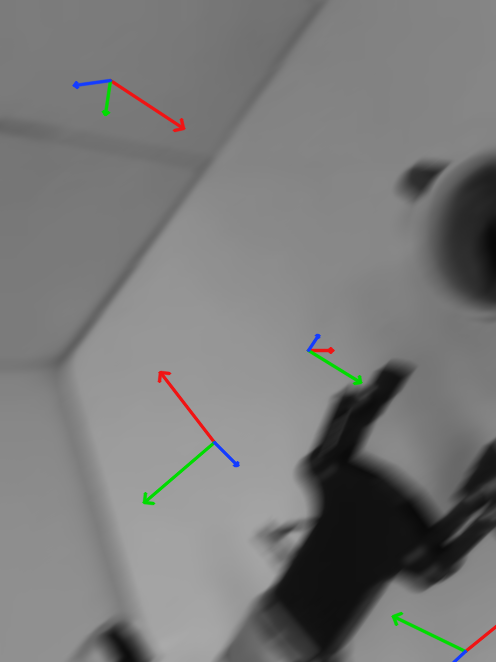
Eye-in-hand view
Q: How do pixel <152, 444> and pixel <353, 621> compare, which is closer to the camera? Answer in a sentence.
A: Measured from the camera, the closer of pixel <152, 444> and pixel <353, 621> is pixel <353, 621>.
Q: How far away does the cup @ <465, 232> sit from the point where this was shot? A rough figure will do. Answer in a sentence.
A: Measured from the camera, the cup @ <465, 232> is 34 cm away.
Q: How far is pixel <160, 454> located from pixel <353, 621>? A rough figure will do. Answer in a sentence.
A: The Euclidean distance from pixel <160, 454> to pixel <353, 621> measures 37 cm.
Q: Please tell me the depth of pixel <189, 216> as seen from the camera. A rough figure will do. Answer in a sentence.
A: The distance from the camera to pixel <189, 216> is 61 cm.
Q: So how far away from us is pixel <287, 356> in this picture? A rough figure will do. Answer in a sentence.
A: Pixel <287, 356> lies at roughly 52 cm from the camera.
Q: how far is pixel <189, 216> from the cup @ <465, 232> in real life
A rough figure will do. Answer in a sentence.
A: The straight-line distance between the cup @ <465, 232> and pixel <189, 216> is 33 cm.
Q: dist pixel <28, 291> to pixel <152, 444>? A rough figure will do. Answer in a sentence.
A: The vector from pixel <28, 291> to pixel <152, 444> has a length of 21 cm.
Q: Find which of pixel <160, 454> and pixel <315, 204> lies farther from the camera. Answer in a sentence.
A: Seen from the camera, of pixel <160, 454> and pixel <315, 204> the further one is pixel <160, 454>.
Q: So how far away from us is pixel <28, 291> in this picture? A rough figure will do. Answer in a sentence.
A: The estimated depth of pixel <28, 291> from the camera is 65 cm.
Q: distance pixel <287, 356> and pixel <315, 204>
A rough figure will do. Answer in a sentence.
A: Between pixel <287, 356> and pixel <315, 204>, the distance is 12 cm.
